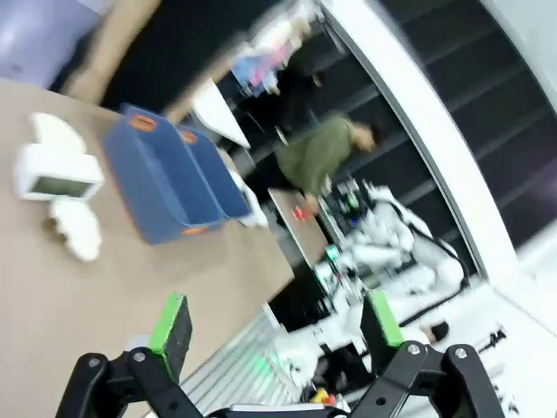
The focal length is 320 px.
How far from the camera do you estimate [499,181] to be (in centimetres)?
364.6

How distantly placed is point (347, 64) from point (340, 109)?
76.2 cm

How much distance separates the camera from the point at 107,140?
0.556 m

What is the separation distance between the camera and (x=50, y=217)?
37.9cm

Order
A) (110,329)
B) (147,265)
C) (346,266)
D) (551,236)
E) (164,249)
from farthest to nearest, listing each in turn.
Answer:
(551,236)
(346,266)
(164,249)
(147,265)
(110,329)

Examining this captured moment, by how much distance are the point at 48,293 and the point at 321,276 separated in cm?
199.0

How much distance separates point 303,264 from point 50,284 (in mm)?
1944

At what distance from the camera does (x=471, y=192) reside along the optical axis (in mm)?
3855

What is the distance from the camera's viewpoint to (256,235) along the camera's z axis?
1.115 meters

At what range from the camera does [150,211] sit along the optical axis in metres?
0.538

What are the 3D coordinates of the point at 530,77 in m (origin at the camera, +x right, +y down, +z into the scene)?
(3.715, -2.011, 3.247)

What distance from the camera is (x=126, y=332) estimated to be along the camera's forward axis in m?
0.412

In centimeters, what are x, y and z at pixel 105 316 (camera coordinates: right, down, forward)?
(-25.0, 14.9, 39.4)

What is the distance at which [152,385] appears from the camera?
85 mm

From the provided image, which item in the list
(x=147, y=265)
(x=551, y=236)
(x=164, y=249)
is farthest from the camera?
(x=551, y=236)

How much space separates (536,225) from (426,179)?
185.4 centimetres

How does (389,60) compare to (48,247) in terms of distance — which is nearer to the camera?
(48,247)

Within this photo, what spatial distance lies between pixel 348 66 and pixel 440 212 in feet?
8.662

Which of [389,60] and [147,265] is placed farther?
[389,60]

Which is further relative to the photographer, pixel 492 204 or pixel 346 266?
pixel 492 204

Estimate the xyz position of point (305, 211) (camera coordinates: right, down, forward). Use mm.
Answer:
(202, -19, 2370)

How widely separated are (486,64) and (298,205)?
3795mm

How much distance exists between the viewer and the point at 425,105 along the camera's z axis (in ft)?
13.300
